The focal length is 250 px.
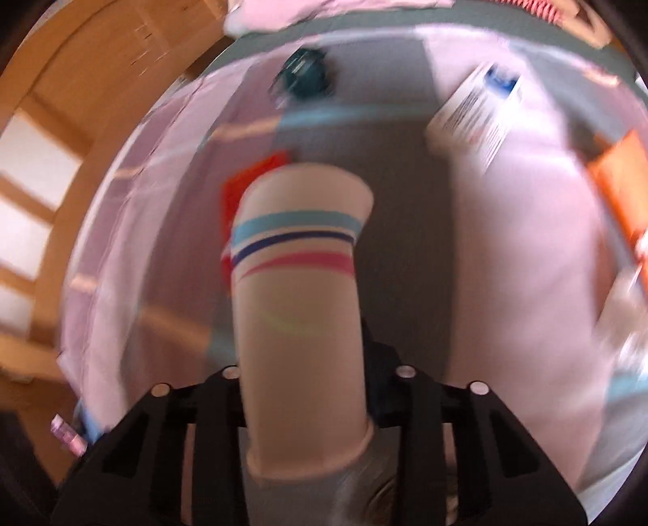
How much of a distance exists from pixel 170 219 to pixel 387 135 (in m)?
0.224

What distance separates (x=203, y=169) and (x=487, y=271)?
0.884 ft

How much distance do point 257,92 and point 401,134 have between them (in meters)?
0.212

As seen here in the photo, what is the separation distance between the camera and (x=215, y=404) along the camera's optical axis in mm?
63

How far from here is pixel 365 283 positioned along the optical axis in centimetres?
13.9

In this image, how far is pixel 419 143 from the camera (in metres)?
0.157

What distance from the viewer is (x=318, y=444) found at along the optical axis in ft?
0.200

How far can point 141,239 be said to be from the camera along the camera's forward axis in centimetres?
23.9

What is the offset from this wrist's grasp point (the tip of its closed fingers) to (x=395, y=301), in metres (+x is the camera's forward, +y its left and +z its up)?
(0.001, -0.039, 0.016)

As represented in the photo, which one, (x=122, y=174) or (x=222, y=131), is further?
(x=122, y=174)

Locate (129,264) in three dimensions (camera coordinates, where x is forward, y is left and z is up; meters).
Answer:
(0.233, 0.228, -0.002)

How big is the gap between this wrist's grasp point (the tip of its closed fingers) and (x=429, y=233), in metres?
0.082

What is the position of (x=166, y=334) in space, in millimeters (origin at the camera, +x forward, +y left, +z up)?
(178, 132, -61)

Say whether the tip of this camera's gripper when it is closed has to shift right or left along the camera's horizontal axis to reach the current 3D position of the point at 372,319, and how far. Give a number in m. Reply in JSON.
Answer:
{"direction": "right", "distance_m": 0.027}

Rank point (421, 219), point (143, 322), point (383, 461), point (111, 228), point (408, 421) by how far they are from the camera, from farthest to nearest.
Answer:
1. point (111, 228)
2. point (143, 322)
3. point (421, 219)
4. point (383, 461)
5. point (408, 421)

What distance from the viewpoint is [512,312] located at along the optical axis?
0.339 feet

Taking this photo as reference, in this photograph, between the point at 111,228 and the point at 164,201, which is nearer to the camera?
the point at 164,201

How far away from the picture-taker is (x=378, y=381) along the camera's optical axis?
7.9 centimetres

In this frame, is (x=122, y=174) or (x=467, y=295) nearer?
(x=467, y=295)

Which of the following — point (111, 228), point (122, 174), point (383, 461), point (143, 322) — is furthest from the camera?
point (122, 174)

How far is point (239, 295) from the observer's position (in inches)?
3.28

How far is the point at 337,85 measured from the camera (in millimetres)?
213

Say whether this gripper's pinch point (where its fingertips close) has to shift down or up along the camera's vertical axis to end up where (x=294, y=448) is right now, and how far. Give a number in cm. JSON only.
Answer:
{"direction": "down", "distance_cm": 2.0}

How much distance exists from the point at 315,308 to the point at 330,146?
15.0 centimetres

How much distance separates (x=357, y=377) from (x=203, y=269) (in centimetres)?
15.5

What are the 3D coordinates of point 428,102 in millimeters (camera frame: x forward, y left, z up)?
(167, -92, 137)
